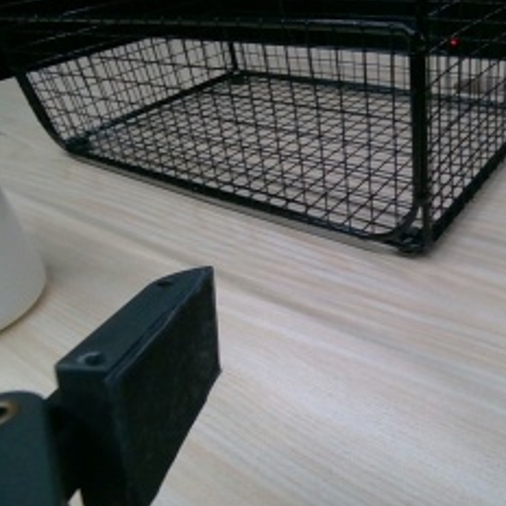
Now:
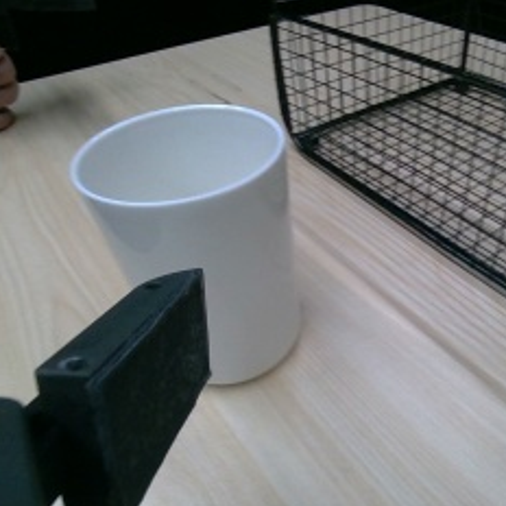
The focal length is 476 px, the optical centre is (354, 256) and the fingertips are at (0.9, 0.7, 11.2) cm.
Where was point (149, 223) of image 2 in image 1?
out of view
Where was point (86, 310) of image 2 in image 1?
out of view
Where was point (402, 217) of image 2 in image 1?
[168, 180]
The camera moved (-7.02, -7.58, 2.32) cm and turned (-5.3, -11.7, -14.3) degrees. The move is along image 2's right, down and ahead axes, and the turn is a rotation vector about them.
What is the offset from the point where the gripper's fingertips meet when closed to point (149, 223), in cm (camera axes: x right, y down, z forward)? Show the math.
Same point in image 1: out of view, so can't triangulate
Estimated depth ≈ 14.5 cm
Right of the camera = (x - centre x) × depth / focal length = (149 - 354) × 14.5 / 476 = -6.2 cm
Down from the camera = (y - centre y) × depth / focal length = (223 - 256) × 14.5 / 476 = -1.0 cm
From the fingertips = (right, down, depth) - fingertips = (-6.2, -1.0, 14.5) - (0.9, 0.7, 11.2) = (-7.1, -1.7, 3.3) cm
If I closed now, would that point be between the fingertips? no
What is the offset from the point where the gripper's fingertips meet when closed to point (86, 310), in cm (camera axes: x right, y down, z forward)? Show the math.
Same point in image 1: out of view, so can't triangulate
Estimated depth ≈ 24.7 cm
Right of the camera ≈ -14.1 cm
Down from the camera ≈ 2.8 cm
From the fingertips = (right, down, depth) - fingertips = (-14.1, 2.8, 24.7) - (0.9, 0.7, 11.2) = (-15.0, 2.1, 13.5) cm
If I closed now, would that point be between the fingertips? no
